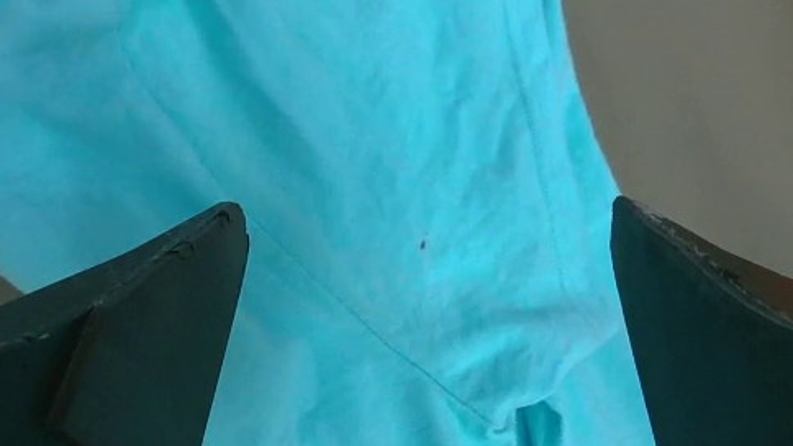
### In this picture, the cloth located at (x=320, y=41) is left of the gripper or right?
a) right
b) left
b

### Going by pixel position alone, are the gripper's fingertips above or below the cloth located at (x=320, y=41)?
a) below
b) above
a

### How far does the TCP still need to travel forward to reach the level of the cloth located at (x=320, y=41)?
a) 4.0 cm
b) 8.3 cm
b

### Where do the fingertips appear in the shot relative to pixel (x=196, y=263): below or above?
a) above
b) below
a

